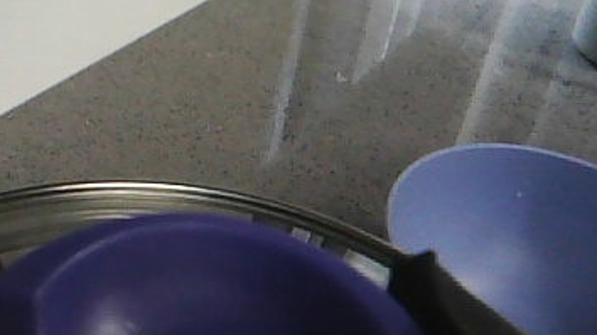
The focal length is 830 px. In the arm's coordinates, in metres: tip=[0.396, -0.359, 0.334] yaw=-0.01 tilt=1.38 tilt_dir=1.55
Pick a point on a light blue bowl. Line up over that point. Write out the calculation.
Light blue bowl: at (596, 266)
Where the gripper would land: (195, 308)
Error right in the picture ≈ 0.207 m
Error up in the picture ≈ 0.208 m
Picture right, in the arm's axes = (cos(yaw), sin(yaw)) = (cos(-0.01), sin(-0.01)) = (1.000, -0.010)
Picture up, in the arm's axes = (-sin(yaw), cos(yaw)) = (0.010, 1.000)
Move = error right × picture right + error up × picture up = 0.207 × (1.000, -0.010) + 0.208 × (0.010, 1.000) = (0.209, 0.206) m
New position = tip + move = (0.396, -0.359) + (0.209, 0.206) = (0.605, -0.153) m
Distance to move = √(0.209² + 0.206²) = 0.293 m
Lined up already (within 0.02 m)? 0.293 ≥ 0.02, so no
